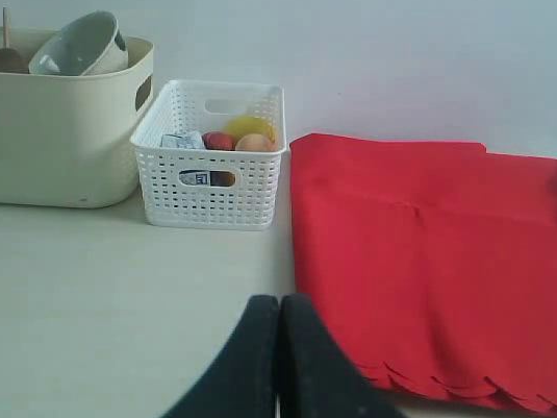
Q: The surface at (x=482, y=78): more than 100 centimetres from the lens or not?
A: nope
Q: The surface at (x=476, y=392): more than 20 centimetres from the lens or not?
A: yep
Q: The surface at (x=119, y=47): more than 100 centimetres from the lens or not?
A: nope
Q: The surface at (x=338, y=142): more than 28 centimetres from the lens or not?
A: yep
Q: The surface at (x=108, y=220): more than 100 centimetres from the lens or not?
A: nope
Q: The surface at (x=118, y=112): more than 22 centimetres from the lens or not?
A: yep
